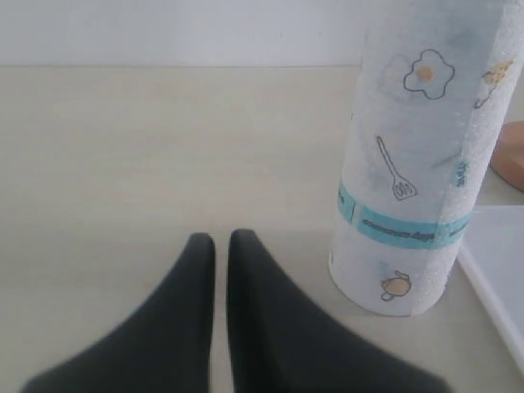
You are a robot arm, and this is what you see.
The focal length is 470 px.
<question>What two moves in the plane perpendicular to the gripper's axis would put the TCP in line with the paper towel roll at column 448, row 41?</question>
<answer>10.4 cm right, 4.5 cm up</answer>
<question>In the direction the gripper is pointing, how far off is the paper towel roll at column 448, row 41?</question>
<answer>12.9 cm</answer>
